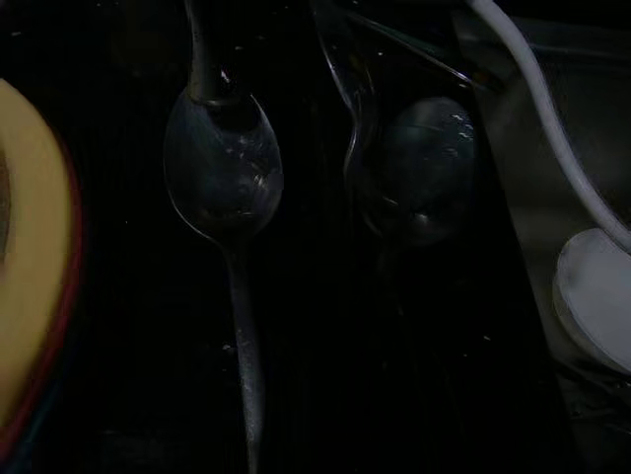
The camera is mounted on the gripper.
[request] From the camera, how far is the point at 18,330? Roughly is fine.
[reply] 103 millimeters
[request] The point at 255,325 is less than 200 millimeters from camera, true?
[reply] Yes
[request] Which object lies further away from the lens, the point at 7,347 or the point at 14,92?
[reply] The point at 14,92
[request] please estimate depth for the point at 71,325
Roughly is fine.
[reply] 113 millimeters
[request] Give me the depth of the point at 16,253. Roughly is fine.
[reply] 111 millimeters
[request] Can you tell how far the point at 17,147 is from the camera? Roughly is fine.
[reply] 126 millimeters
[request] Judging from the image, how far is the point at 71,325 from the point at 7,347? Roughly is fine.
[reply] 15 millimeters
